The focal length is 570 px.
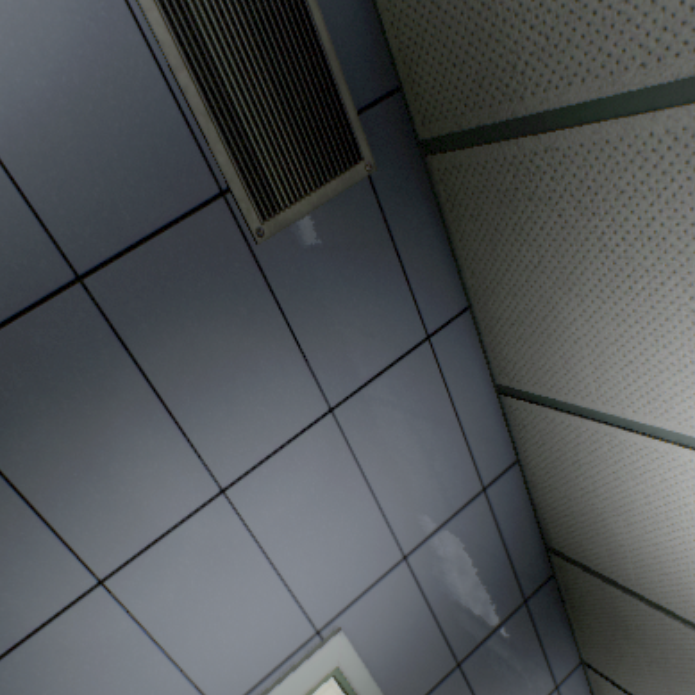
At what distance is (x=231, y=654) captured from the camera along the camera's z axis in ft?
6.54

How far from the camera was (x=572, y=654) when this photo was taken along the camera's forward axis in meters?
3.26

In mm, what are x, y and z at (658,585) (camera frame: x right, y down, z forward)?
(1253, 976, 2319)

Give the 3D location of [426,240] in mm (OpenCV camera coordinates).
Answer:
(273, -367, 2184)

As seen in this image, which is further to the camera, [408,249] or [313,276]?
[408,249]

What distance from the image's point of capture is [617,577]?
2.52 m

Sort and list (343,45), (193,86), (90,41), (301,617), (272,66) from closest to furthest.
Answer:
(90,41), (193,86), (272,66), (343,45), (301,617)

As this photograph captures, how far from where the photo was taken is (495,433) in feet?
8.41

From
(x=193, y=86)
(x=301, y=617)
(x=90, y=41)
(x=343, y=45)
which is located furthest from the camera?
(x=301, y=617)

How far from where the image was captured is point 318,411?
204 cm

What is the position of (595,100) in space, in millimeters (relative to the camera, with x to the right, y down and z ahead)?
(586, -572, 1541)

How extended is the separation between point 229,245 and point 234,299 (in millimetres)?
160

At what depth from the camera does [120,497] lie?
1.69 meters

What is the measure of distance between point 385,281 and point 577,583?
73.7 inches

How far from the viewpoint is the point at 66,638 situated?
5.42ft

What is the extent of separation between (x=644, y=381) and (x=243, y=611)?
1564 mm

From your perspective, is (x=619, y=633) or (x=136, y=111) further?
(x=619, y=633)

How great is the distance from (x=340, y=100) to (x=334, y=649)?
203 centimetres

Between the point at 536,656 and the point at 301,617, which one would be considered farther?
the point at 536,656

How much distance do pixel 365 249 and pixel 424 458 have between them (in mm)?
888

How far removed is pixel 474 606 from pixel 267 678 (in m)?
1.12

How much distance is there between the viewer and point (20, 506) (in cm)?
153

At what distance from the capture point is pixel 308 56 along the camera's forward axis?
183cm
